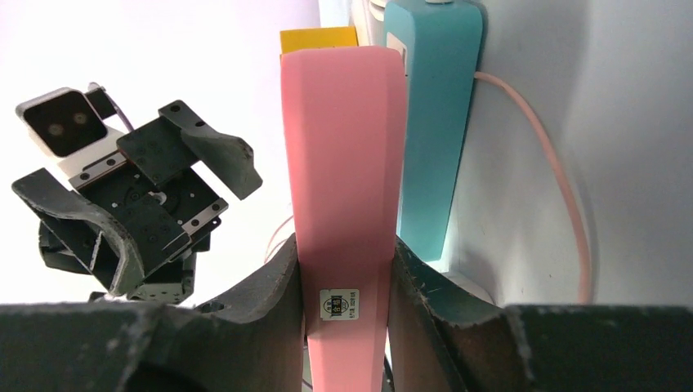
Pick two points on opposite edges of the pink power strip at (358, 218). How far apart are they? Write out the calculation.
Physical size ≈ 2.9 cm
Endpoints: (295, 222), (397, 217)
Size in pixels = √((397 - 295)² + (222 - 217)²) = 102 px
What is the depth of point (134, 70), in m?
0.81
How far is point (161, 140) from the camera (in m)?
0.28
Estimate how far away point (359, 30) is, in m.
0.26
